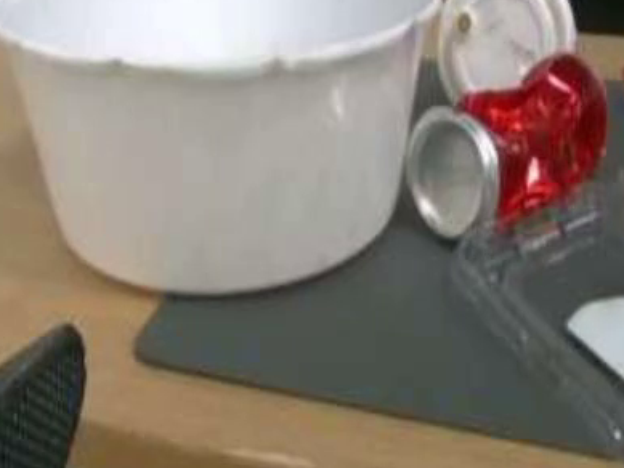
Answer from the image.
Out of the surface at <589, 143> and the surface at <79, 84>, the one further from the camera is the surface at <589, 143>.
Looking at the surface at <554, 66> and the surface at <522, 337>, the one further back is the surface at <554, 66>.
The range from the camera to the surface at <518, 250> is 37.3 centimeters.
